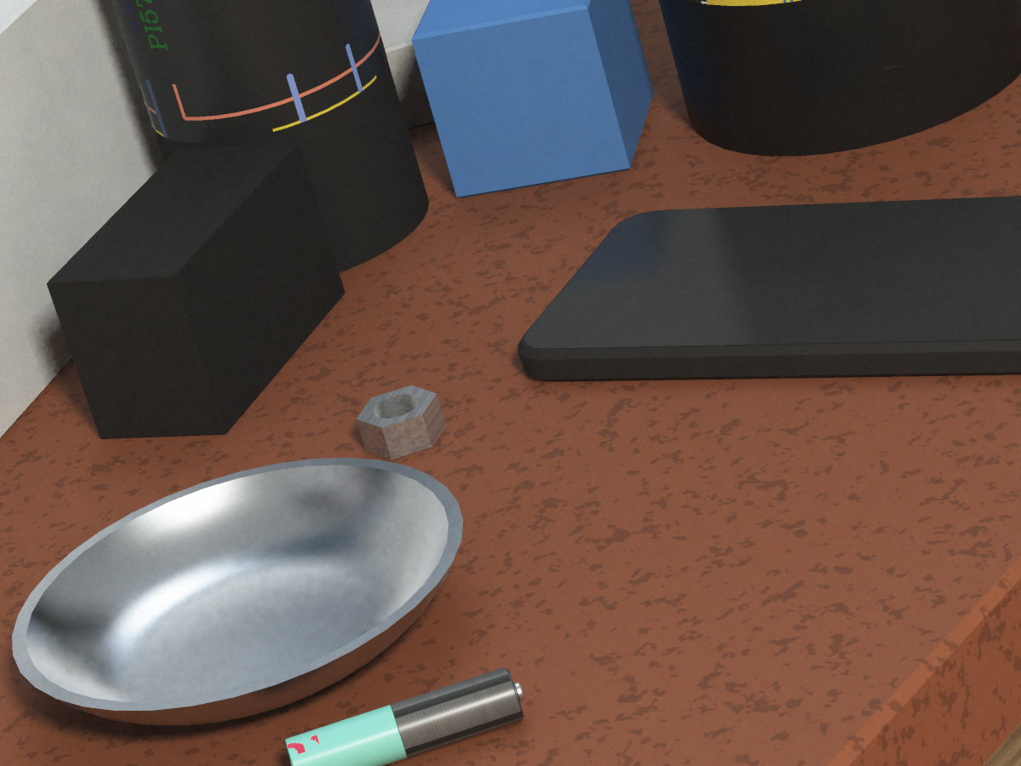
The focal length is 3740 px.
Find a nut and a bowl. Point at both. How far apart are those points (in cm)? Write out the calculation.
Nut: pixel (401, 422), depth ≈ 80.9 cm
Bowl: pixel (240, 591), depth ≈ 76.8 cm
Gap in the image plane ≈ 4.7 cm
Depth gap = 80.9 - 76.8 = 4.1 cm
Total distance = √(gap in the image plane² + depth gap²) = √(4.7² + 4.1²) = 6.2 cm
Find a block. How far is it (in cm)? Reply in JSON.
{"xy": [533, 89], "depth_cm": 91.2}
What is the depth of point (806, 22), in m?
0.882
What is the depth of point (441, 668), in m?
0.728
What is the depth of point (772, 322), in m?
0.806
